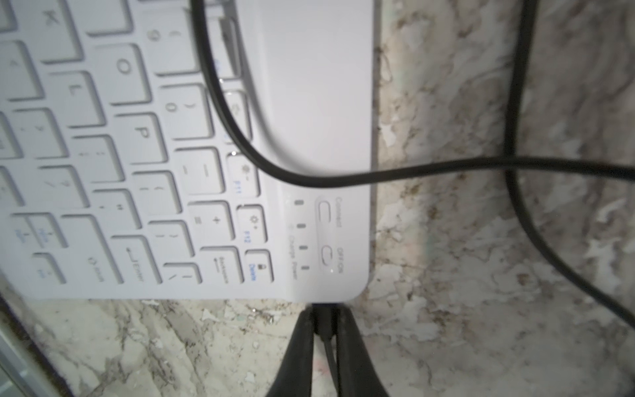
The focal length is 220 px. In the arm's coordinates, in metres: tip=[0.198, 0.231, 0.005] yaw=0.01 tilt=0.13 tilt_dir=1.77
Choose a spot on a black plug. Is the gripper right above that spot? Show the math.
Black plug: pixel (322, 321)
Going straight down, the gripper lands at: (320, 323)
Gap right in the image ≈ 0.001 m
Gap up in the image ≈ 0.003 m
Image right, in the arm's axes = (cos(yaw), sin(yaw)) = (cos(0.01), sin(0.01)) = (1.000, 0.010)
Image up, in the arm's axes = (-sin(yaw), cos(yaw)) = (-0.010, 1.000)
Move = gap right × image right + gap up × image up = 0.001 × (1.000, 0.010) + 0.003 × (-0.010, 1.000) = (0.001, 0.003) m
New position = tip + move = (0.198, 0.231) + (0.001, 0.003) = (0.199, 0.234) m
Distance to move = √(0.001² + 0.003²) = 0.003 m
Lined up (within 0.02 m)? 0.003 < 0.02, so yes
